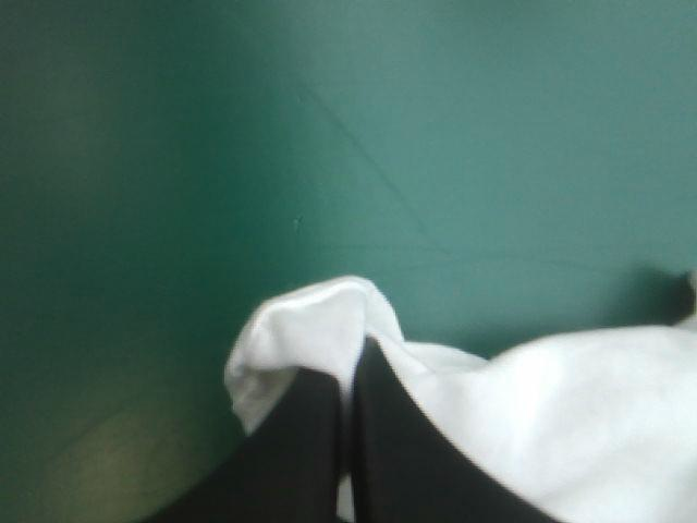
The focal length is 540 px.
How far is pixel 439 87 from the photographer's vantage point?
20.3 centimetres

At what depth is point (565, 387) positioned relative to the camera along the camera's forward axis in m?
0.168

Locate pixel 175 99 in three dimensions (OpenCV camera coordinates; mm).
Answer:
(-63, -51, 203)

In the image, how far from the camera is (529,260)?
0.190 metres

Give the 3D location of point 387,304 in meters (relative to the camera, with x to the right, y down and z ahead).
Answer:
(0.015, 0.024, 0.186)

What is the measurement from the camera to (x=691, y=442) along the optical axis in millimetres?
163

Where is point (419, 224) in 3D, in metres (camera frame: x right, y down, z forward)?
(0.027, -0.004, 0.193)

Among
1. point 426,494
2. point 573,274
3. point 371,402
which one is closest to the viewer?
point 426,494

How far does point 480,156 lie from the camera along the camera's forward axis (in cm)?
19.7

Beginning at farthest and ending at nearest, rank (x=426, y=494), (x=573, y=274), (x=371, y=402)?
(x=573, y=274) → (x=371, y=402) → (x=426, y=494)

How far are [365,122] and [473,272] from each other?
68 mm

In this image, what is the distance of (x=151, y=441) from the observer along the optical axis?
18.1 cm

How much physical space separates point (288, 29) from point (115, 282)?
0.373 ft

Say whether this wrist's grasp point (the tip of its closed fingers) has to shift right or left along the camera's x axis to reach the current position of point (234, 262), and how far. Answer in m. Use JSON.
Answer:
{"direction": "left", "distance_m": 0.041}

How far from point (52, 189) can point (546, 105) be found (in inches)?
7.23

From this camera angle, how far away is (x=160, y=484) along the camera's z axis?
0.585 ft

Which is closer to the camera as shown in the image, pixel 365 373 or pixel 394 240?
pixel 365 373

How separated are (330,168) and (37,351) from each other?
120 millimetres

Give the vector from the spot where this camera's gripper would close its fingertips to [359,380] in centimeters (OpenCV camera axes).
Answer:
(0.1, -0.5, -2.4)

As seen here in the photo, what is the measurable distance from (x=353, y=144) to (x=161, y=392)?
0.110 m

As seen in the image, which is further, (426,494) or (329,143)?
(329,143)

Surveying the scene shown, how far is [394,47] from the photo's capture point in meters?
0.206

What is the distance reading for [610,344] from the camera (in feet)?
0.566

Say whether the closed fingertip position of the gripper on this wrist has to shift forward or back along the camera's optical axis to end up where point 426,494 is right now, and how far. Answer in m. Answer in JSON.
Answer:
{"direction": "back", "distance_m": 0.056}

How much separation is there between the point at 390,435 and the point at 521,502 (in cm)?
2.1

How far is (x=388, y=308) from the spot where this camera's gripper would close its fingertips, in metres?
0.067

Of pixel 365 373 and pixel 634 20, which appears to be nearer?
pixel 365 373
